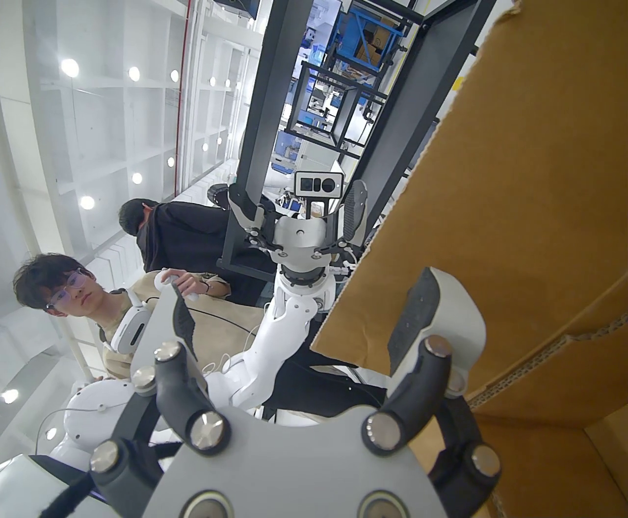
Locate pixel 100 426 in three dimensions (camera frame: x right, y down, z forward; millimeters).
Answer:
(-318, 250, 356)

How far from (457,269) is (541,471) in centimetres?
15.8

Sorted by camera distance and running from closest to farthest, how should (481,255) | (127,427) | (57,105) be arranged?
(127,427)
(481,255)
(57,105)

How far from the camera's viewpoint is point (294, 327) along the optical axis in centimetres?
39.6

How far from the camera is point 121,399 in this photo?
40.1cm

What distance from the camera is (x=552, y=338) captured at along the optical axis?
0.395 ft

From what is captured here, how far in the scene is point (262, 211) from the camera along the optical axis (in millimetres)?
255

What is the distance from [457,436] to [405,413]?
26mm

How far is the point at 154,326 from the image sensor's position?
9.4 centimetres

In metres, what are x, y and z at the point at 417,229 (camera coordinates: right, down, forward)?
(0.052, -0.016, 0.107)

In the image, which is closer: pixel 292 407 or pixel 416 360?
pixel 416 360

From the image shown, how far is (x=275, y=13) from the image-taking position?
382mm

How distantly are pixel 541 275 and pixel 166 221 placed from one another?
3.529 feet

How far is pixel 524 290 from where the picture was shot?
11.1cm

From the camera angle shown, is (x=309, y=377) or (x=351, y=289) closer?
(x=351, y=289)

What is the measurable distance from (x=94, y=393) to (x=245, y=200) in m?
0.441

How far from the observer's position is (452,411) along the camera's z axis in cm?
7.4

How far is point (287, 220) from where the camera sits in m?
0.271

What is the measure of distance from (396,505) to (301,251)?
0.751 feet

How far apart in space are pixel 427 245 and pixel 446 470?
0.083m

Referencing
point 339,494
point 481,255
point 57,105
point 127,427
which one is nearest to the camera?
point 339,494

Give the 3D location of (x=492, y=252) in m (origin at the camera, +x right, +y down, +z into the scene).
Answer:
(0.088, -0.006, 0.105)

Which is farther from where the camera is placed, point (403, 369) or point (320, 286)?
point (320, 286)
